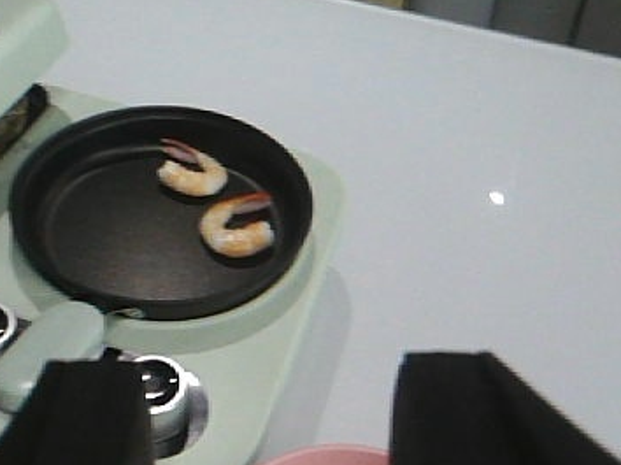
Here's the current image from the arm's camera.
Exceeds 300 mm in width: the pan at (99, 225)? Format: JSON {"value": false}
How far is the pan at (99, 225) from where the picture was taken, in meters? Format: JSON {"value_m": 0.479}
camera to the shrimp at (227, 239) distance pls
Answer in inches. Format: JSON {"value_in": 18.4}
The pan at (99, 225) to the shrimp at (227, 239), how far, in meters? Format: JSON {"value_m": 0.073}
